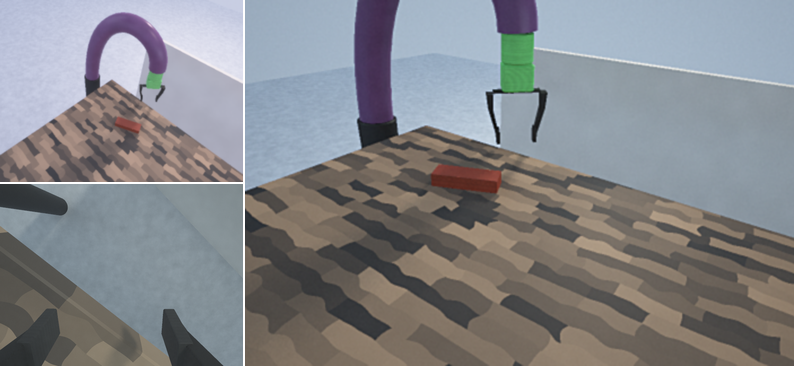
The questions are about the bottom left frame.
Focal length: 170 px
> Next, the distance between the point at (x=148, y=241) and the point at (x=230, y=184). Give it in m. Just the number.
0.537
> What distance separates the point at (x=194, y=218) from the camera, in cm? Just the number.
82.7
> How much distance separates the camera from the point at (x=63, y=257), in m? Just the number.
0.976
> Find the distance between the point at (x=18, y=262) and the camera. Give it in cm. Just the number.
12.0
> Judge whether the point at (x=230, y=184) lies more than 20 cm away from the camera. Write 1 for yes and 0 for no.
1
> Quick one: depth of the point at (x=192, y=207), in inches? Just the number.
29.3
